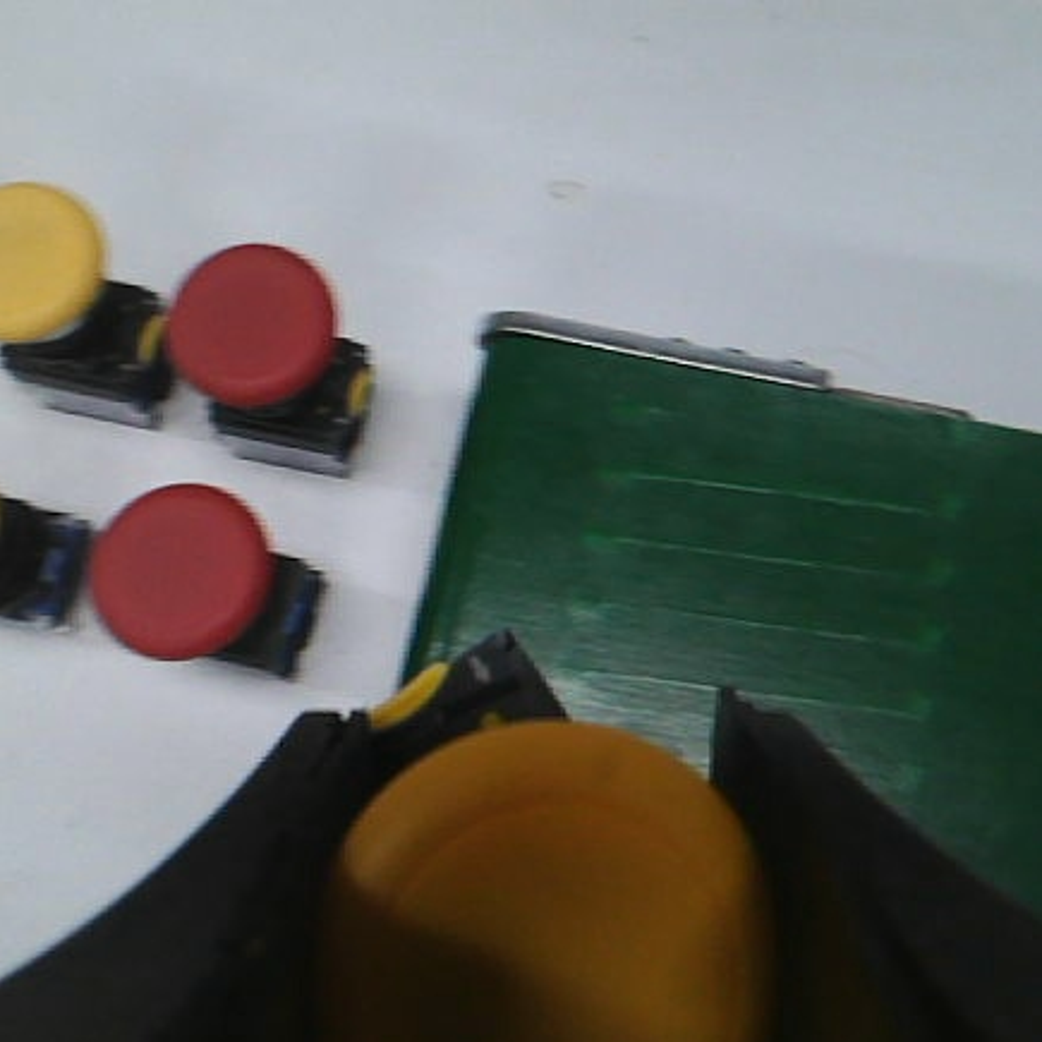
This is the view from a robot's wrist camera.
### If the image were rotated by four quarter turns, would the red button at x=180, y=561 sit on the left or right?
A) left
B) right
A)

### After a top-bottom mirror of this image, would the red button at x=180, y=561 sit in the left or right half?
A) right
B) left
B)

